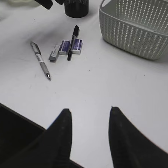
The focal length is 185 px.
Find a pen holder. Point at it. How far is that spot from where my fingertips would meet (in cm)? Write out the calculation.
Where the fingertips would meet: at (91, 122), depth ≈ 12.1 cm
Pen holder: at (76, 8), depth ≈ 55.9 cm
Ahead = object depth - fingertip depth = 55.9 - 12.1 = 43.8 cm
Right of the fingertips ≈ -4.9 cm
Down from the fingertips ≈ -25.2 cm
Total distance = √(ahead² + right² + down²) = √(43.8² + (-4.9)² + (-25.2)²) = 50.8 cm
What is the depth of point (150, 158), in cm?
6.8
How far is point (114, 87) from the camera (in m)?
0.415
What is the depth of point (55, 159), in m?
0.068
